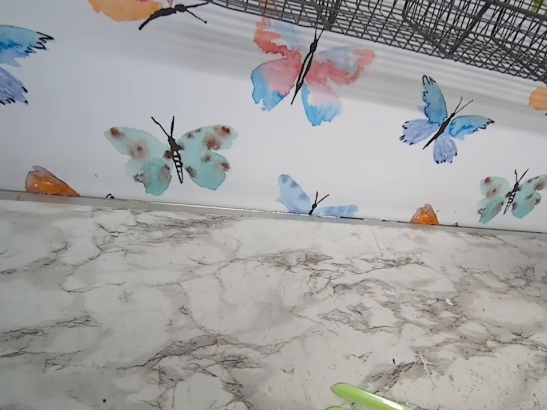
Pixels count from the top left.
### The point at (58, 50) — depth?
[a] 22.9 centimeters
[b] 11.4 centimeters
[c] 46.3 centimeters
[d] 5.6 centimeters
[c]

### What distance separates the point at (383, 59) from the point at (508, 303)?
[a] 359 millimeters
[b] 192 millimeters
[a]

